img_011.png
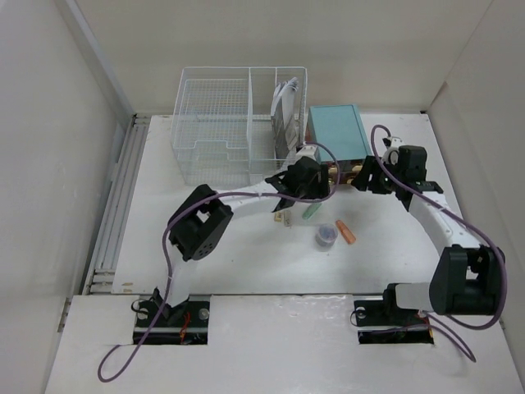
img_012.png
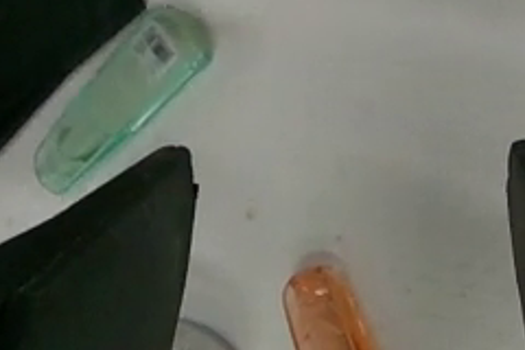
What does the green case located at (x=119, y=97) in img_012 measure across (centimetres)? 2.5cm.
